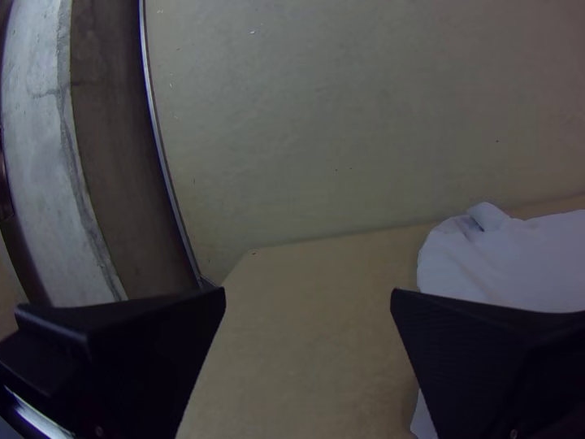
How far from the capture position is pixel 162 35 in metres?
0.513

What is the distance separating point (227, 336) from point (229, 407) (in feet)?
0.378

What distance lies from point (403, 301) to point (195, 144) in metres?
0.589

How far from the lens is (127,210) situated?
1.752ft

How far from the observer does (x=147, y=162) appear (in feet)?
1.970

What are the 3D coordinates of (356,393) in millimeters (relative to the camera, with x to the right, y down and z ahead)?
(53, 149, 202)

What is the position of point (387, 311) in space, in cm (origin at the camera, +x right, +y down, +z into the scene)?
(10.9, 10.7, 30.1)

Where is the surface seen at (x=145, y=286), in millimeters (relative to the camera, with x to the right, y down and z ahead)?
(-328, 147, 553)

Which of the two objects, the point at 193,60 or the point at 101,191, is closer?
the point at 101,191

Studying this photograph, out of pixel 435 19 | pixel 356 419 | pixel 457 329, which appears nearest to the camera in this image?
pixel 457 329

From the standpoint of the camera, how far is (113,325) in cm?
4.6

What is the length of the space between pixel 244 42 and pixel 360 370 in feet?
1.966

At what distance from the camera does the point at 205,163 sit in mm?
596

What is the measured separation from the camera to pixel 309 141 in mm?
542

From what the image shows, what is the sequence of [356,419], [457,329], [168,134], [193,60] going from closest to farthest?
[457,329], [356,419], [193,60], [168,134]

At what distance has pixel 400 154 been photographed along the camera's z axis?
51.6cm

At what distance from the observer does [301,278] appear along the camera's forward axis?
16.79 inches

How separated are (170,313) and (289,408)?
195 millimetres

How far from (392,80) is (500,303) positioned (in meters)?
0.439

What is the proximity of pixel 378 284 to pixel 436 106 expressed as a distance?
14.70 inches

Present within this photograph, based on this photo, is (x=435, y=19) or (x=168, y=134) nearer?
(x=435, y=19)

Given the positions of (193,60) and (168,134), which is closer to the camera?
(193,60)

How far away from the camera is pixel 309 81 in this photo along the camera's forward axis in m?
0.505
